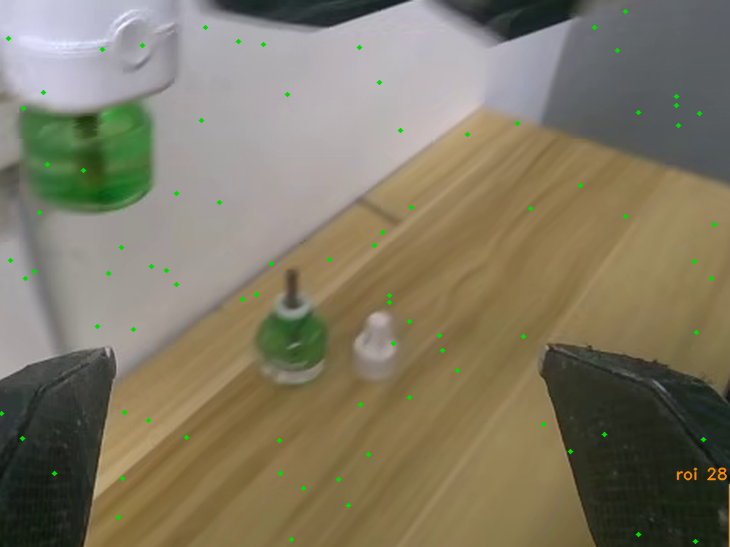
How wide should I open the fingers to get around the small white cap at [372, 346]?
2.7 centimetres

